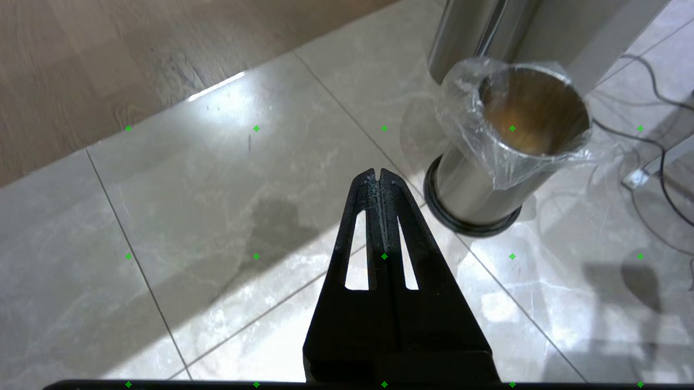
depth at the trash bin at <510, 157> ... 20.5 inches
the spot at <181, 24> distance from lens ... 43.5 inches
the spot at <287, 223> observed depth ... 31.5 inches
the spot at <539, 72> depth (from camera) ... 23.9 inches
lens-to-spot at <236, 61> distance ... 40.6 inches
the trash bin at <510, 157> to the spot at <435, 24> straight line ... 30.5 inches
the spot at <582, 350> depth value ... 27.4 inches
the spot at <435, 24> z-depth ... 43.7 inches
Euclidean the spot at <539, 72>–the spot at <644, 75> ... 27.1 inches
